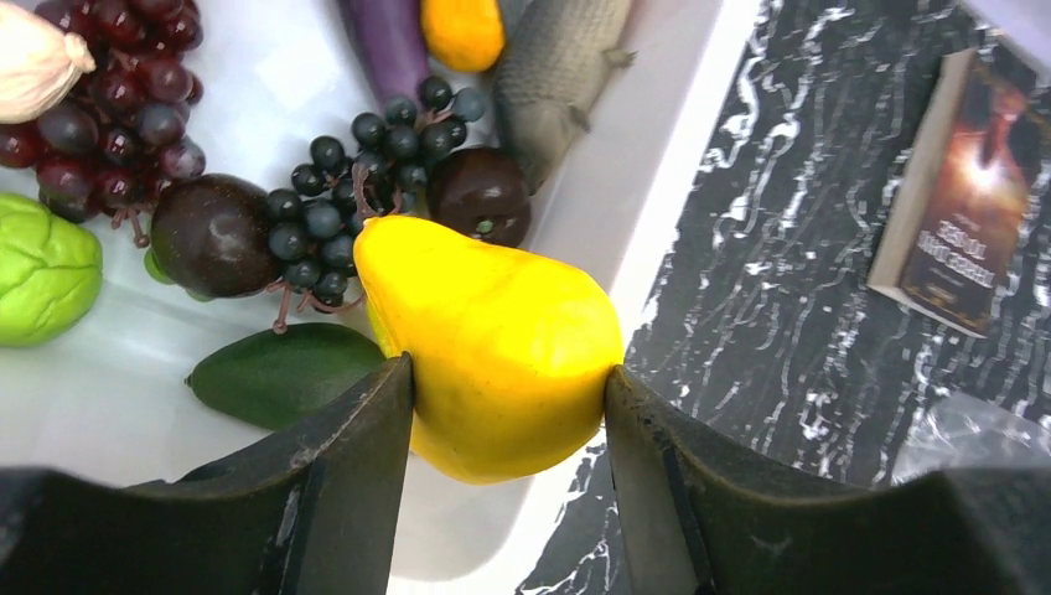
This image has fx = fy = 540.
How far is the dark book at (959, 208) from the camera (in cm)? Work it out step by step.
Actual size ≈ 21.6 cm
Edges: (924, 313), (1005, 77)
Size in the image = √((1005 - 924)² + (313 - 77)²) = 250 px
Distance from the camera = focal length · actual size / size in the image = 540 · 21.6 / 250 = 46.7 cm
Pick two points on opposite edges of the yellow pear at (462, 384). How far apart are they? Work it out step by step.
Actual size ≈ 6.4 cm
Edges: (436, 468), (505, 248)
Size in the image = √((505 - 436)² + (468 - 248)²) = 231 px
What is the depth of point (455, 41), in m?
0.288
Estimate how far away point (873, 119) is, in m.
0.434
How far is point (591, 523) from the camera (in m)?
0.393
